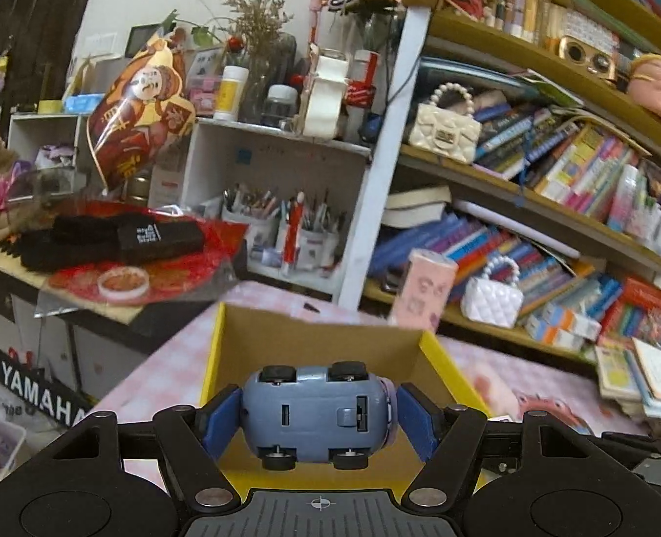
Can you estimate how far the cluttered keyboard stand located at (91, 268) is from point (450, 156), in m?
They're about 0.670m apart.

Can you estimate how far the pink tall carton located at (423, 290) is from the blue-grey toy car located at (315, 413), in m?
They're about 0.478m apart.

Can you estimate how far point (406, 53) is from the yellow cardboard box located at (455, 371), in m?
They're about 0.549m apart.

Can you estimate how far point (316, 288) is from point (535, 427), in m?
They're about 0.721m apart.

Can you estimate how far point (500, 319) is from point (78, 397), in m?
They're about 1.060m apart.

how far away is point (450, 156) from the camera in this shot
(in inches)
It's 24.8in away.

